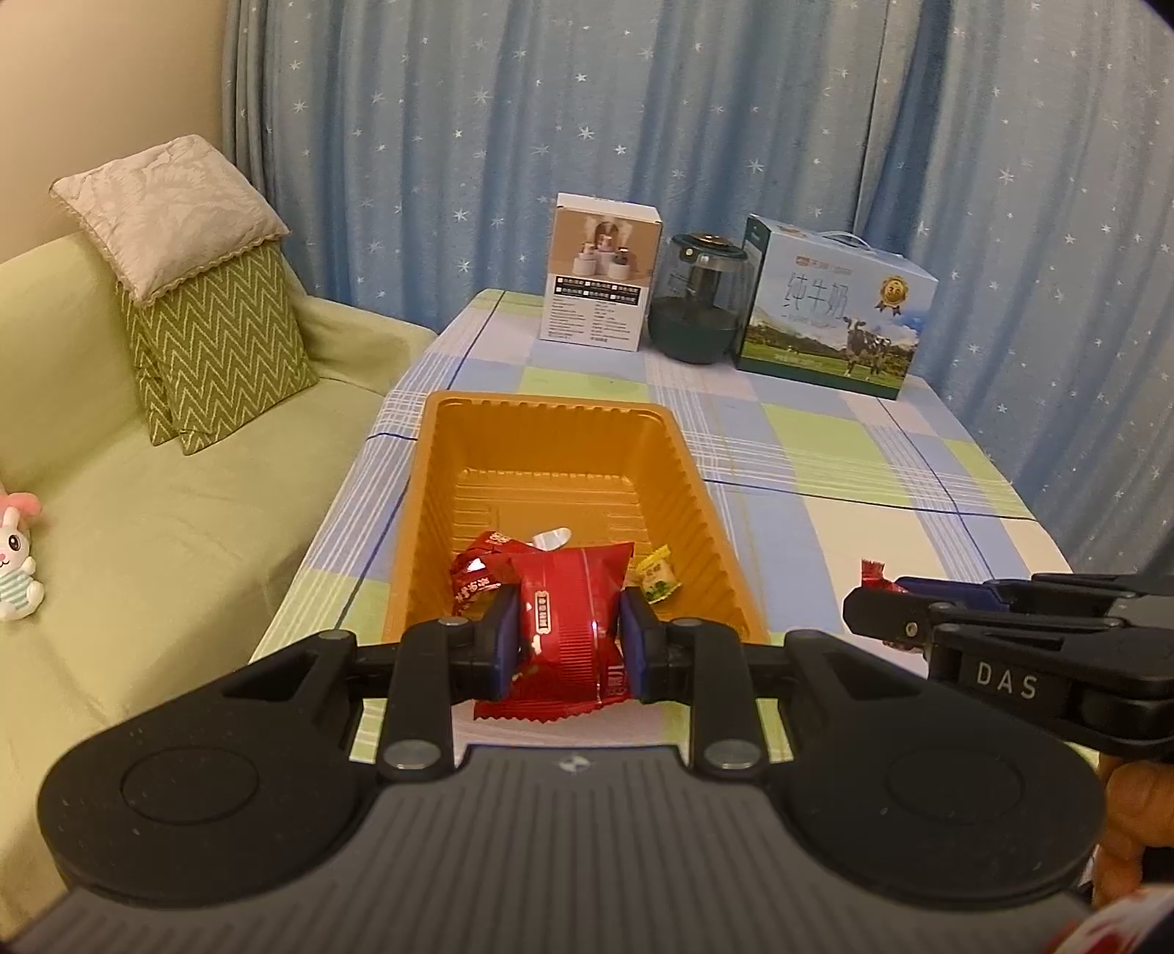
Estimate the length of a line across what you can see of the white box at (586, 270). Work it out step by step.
Real size ≈ 13.1 cm
Opposite edges: (548, 265), (651, 280)
Size in the image = √((651 - 548)² + (280 - 265)²) = 104 px
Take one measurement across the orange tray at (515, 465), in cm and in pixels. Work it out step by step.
Real size ≈ 21.3 cm
Opposite edges: (401, 516), (717, 517)
Size in the image = √((717 - 401)² + (517 - 516)²) = 316 px
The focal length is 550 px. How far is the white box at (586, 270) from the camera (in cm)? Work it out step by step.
Depth = focal length × real size / size in the image = 550 × 13.1 / 104 = 69.3 cm
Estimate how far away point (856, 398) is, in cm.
71.1
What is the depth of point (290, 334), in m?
1.079
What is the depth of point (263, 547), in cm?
77.8
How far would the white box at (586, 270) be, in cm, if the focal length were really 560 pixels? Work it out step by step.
Depth = focal length × real size / size in the image = 560 × 13.1 / 104 = 70.5 cm
